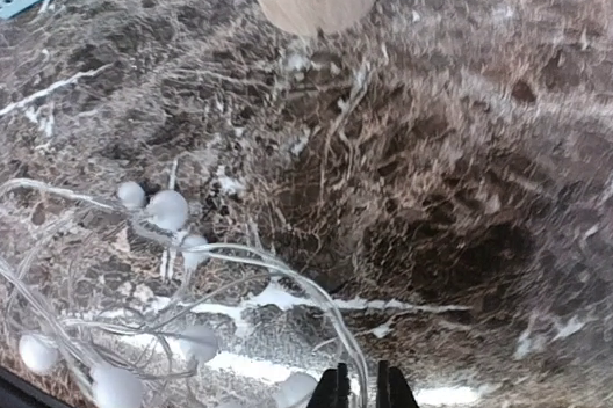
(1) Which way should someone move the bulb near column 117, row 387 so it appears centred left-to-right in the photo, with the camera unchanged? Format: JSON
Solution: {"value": "right"}
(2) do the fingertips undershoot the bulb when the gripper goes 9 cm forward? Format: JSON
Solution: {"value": false}
